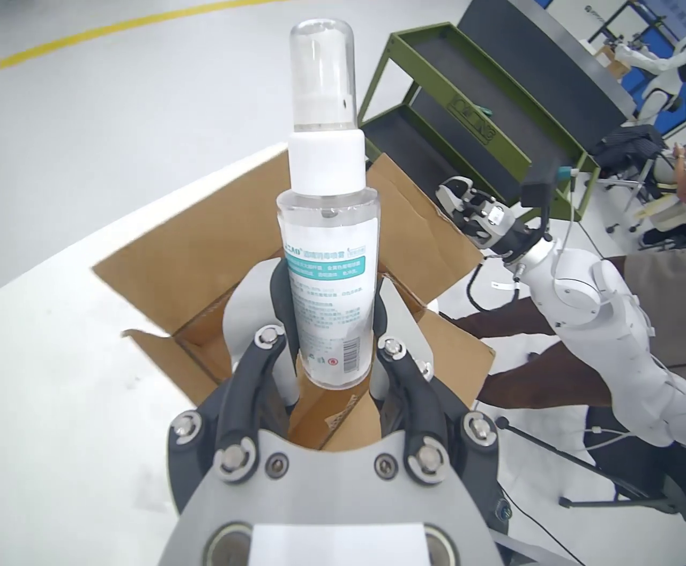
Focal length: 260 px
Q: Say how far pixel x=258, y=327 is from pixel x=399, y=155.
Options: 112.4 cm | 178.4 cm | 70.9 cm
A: 112.4 cm
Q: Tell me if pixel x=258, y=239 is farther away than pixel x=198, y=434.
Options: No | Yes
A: Yes
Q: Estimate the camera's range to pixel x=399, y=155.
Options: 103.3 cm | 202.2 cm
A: 103.3 cm
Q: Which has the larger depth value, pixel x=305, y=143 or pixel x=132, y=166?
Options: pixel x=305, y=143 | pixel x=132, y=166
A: pixel x=132, y=166
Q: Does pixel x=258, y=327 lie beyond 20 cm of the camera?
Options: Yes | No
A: No
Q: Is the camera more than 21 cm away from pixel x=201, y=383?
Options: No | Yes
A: Yes
